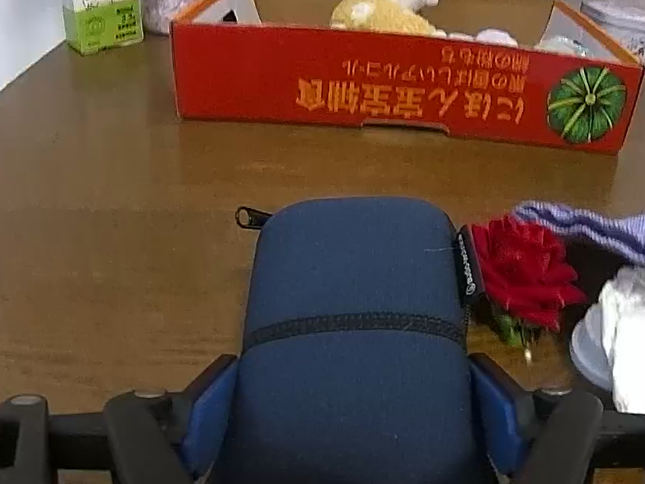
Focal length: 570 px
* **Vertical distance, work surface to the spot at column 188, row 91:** 2.4cm
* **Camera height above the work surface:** 16.4cm
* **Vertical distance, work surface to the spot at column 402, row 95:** 2.9cm
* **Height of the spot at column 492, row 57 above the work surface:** 6.2cm
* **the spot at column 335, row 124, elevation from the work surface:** 0.0cm
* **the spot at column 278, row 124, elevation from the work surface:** 0.0cm
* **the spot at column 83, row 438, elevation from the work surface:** 7.9cm
